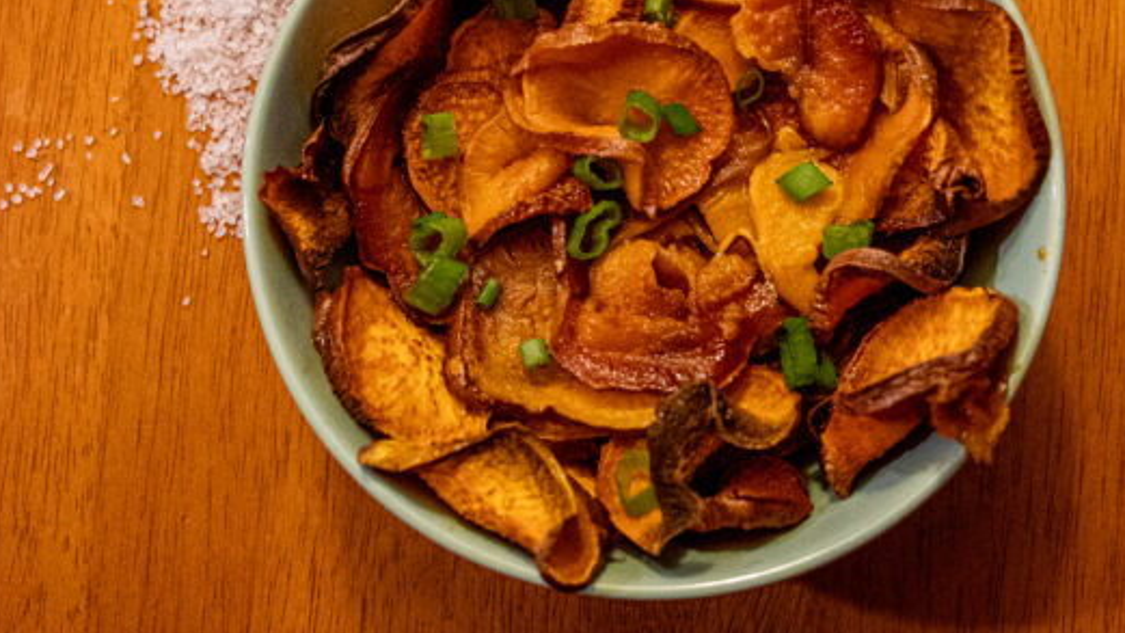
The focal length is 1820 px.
(1) I'd like to know which is nearer the camera: the light blue ceramic bowl at pixel x=625, y=575 or the pile of coarse salt at pixel x=240, y=7.
Solution: the light blue ceramic bowl
(2) Work out how far the bowl rim at pixel x=482, y=541 is from the camera's viewpoint.
Solution: roughly 33.4 cm
